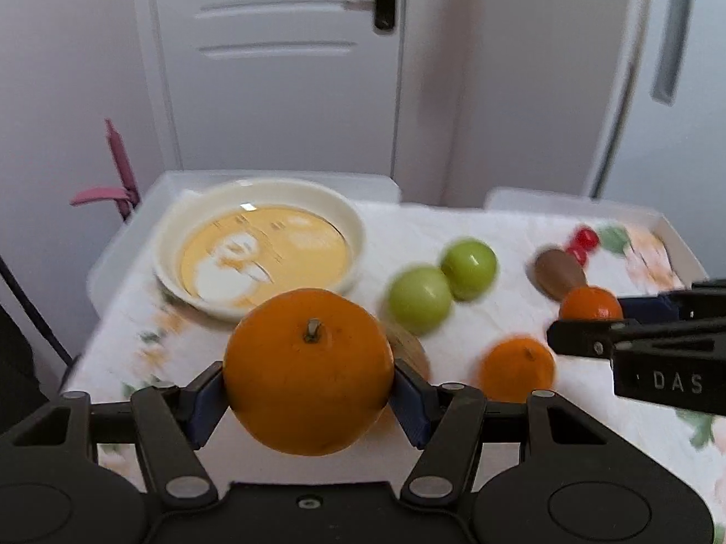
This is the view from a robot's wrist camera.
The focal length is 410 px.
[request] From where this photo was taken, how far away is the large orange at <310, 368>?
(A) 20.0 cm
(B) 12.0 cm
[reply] B
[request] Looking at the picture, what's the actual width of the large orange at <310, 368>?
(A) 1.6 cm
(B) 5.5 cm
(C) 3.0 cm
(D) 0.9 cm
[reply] B
